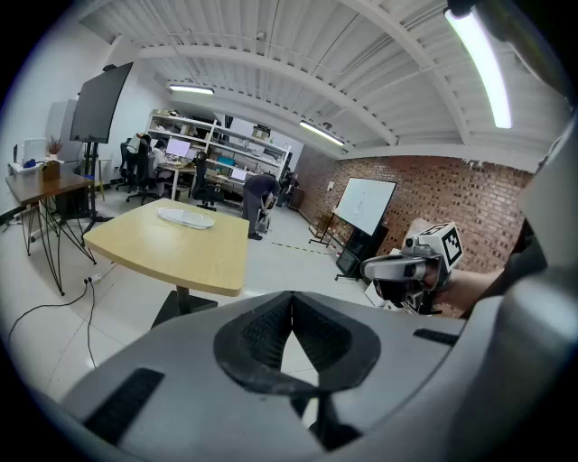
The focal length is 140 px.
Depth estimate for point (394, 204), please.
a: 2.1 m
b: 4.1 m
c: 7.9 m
a: 2.1 m
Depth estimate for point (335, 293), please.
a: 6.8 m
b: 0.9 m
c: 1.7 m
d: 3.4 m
c: 1.7 m
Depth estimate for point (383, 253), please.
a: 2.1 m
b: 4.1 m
a: 2.1 m
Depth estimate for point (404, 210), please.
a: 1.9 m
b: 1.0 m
a: 1.9 m
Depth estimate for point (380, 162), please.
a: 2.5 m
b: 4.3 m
a: 2.5 m
